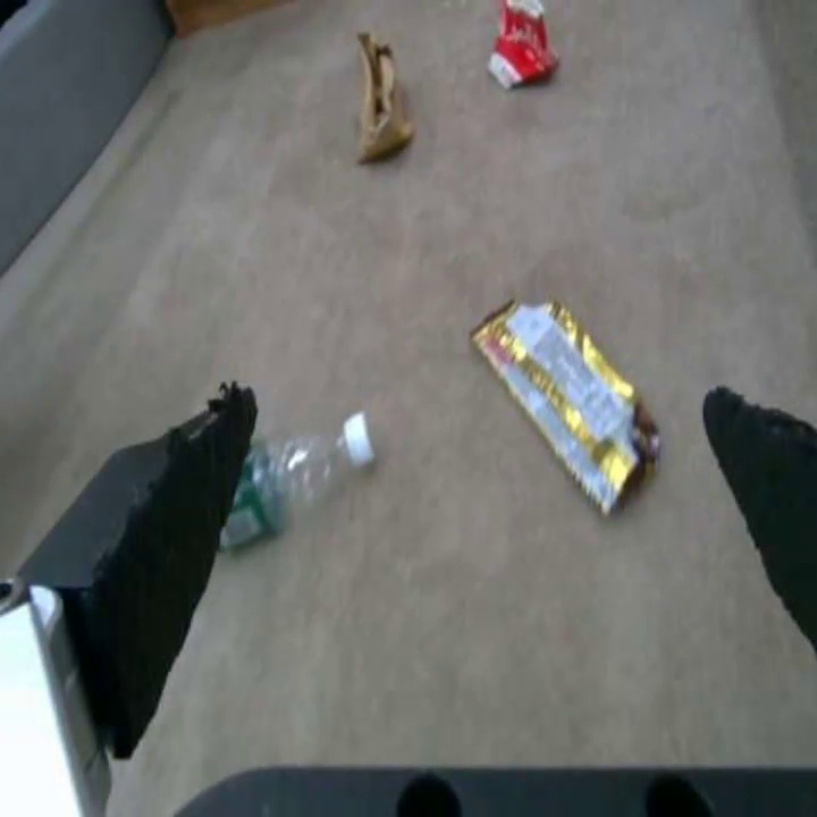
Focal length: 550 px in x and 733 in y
Q1. Find the distance between the wrapper and the bottle. Tell me briefly.
A1. They're about 227 mm apart.

Q2. Distance of the wrapper from the lens? Tell me briefly.
A2. About 437 mm.

Q3. Whats the length of the wrapper
Tell me briefly.
A3. It's 178 mm long.

Q4. Distance of the bottle from the lens? Tell me briefly.
A4. 449 mm, roughly.

